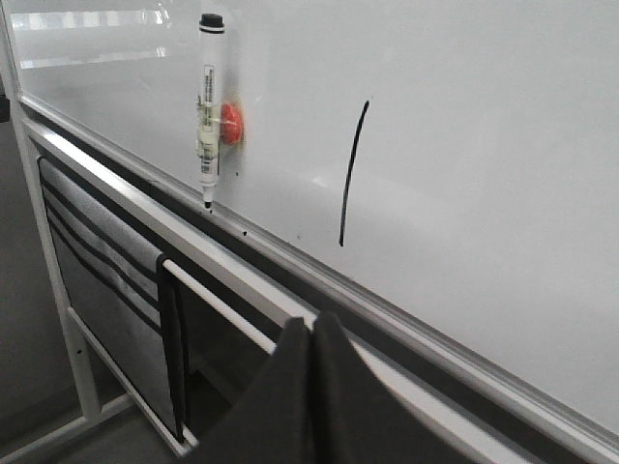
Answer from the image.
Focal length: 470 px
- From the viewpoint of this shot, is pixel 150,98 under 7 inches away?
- No
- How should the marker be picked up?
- Grip gently around its middle
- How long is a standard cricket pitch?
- A standard cricket pitch is 22 yards long, about 20 metres.
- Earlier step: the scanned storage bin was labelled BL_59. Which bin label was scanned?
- BL_59
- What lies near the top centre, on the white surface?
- A thin black strip
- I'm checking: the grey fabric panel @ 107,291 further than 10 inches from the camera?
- Yes
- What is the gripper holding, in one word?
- Nothing
